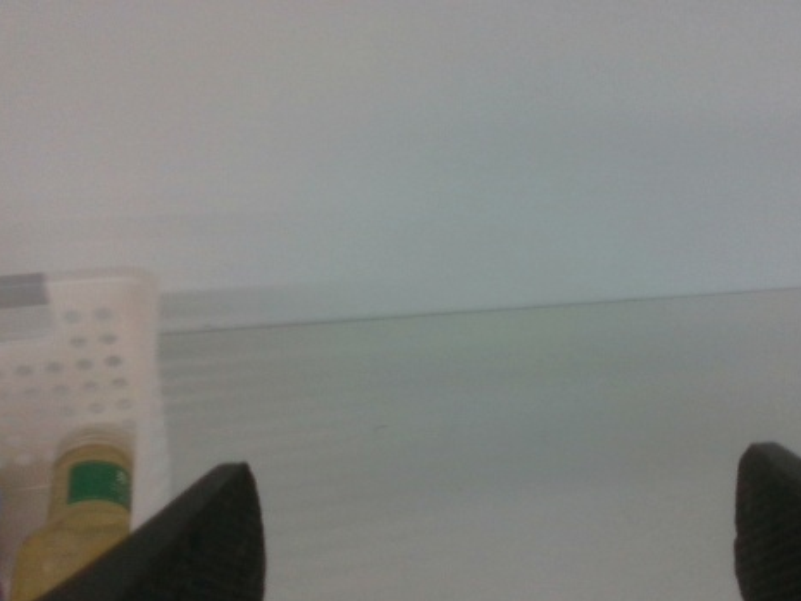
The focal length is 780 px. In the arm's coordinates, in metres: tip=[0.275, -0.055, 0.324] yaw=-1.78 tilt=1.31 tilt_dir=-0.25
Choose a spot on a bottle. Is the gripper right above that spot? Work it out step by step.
Bottle: at (85, 527)
Spot straight below the gripper: below the image
Offset right in the image ≈ -0.172 m
Offset up in the image ≈ 0.169 m
Image right, in the arm's axes = (cos(yaw), sin(yaw)) = (cos(-1.78), sin(-1.78)) = (-0.208, -0.978)
Image up, in the arm's axes = (-sin(yaw), cos(yaw)) = (0.978, -0.208)
Move = offset right · image right + offset up · image up = -0.172 · (-0.208, -0.978) + 0.169 · (0.978, -0.208) = (0.201, 0.133) m
Goal = tip + move = (0.275, -0.055) + (0.201, 0.133) = (0.476, 0.078) m
Distance to move = √(0.201² + 0.133²) = 0.241 m
Lined up (within 0.02 m)? 0.241 ≥ 0.02, so no
